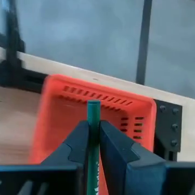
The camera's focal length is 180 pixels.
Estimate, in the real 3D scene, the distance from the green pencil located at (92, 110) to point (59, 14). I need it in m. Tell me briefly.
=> Roughly 1.17m.
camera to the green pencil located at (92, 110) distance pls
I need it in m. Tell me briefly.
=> It's 0.11m away.
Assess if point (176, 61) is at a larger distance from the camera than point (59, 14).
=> Yes.
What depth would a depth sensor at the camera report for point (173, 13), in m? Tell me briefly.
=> 1.49m or so.
